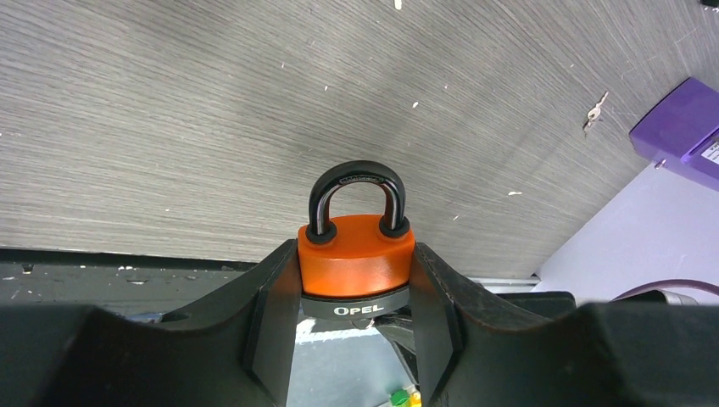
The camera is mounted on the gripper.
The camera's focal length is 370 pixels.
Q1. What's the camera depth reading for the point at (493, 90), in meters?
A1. 0.322

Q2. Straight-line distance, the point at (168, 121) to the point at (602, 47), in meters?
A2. 0.385

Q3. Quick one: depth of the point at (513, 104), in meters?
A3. 0.346

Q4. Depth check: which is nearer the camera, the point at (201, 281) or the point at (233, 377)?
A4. point at (233, 377)

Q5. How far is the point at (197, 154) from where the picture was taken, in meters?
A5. 0.241

